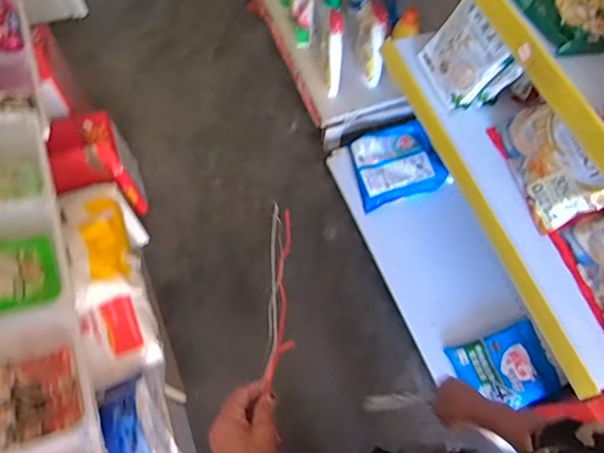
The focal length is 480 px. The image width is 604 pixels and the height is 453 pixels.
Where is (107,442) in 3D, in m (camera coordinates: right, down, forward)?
(-0.363, 0.403, 0.892)

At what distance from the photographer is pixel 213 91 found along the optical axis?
169.6 cm

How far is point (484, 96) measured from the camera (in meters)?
1.12

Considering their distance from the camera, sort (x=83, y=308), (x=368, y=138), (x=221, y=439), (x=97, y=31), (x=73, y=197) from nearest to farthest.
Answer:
(x=221, y=439), (x=83, y=308), (x=73, y=197), (x=368, y=138), (x=97, y=31)

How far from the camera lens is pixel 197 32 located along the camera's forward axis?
200.1 centimetres

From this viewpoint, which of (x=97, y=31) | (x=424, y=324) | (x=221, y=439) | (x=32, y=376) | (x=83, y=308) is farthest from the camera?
(x=97, y=31)

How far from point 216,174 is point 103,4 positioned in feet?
2.96

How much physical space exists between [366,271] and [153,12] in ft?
4.44

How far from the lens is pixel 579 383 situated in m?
0.88

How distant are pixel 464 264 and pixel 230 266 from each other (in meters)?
0.70

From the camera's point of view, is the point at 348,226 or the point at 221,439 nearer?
the point at 221,439

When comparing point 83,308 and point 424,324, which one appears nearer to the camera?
point 83,308

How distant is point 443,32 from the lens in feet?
3.56

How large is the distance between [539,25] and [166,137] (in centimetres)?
122.4

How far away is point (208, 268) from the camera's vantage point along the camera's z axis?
1.48 metres

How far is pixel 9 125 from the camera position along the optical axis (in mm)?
900

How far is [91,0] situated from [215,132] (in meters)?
0.81

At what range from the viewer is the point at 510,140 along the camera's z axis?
3.478ft

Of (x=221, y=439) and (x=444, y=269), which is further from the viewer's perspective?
(x=444, y=269)

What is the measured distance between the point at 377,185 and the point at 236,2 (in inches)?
43.68

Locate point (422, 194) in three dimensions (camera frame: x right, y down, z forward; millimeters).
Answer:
(370, -99, 1474)

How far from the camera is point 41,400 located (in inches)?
29.28

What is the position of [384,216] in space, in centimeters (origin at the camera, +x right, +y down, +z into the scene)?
(25.1, -3.1, 145.3)
